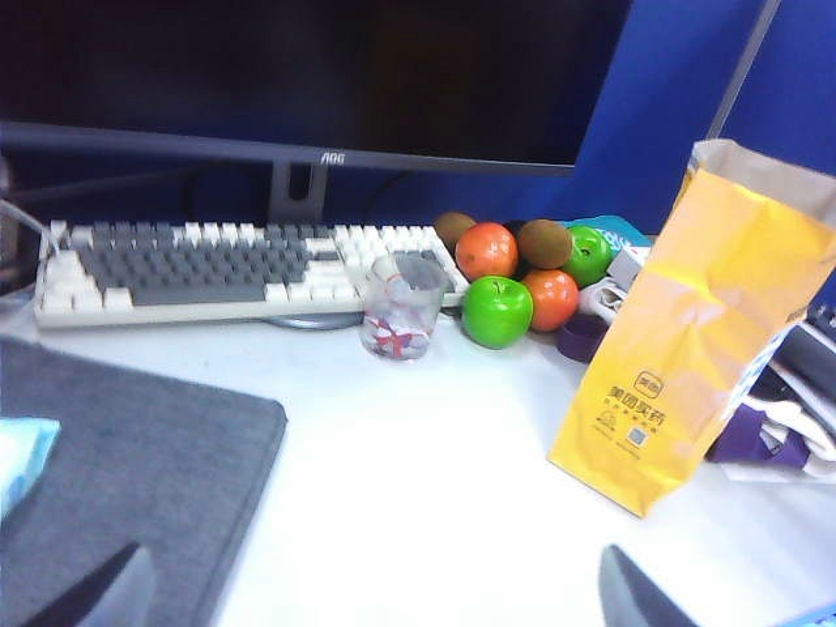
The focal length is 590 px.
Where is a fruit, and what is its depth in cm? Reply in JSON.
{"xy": [498, 306], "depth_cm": 64.8}
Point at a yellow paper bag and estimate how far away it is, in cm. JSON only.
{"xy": [741, 257], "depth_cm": 39.2}
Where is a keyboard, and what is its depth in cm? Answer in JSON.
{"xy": [123, 273], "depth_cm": 57.5}
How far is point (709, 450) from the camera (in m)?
0.585
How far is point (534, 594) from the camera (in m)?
0.421
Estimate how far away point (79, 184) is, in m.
0.554
